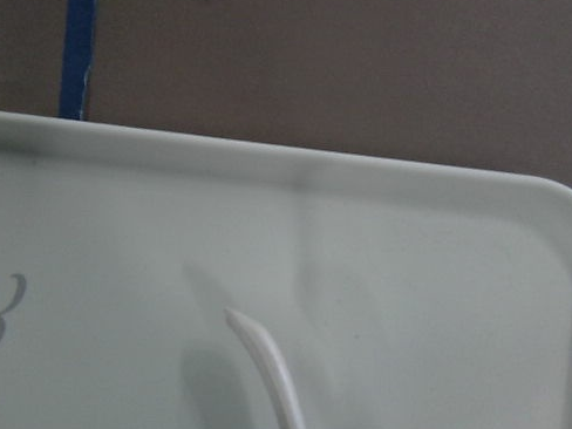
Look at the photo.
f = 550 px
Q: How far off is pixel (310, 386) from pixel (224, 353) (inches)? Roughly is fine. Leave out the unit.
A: 1
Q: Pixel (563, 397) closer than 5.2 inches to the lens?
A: No.
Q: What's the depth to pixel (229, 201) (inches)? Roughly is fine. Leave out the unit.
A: 7
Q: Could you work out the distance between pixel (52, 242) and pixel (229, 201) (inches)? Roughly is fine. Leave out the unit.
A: 2
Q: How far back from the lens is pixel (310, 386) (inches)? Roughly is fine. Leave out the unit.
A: 7
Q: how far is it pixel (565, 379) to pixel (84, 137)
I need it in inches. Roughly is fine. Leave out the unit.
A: 7
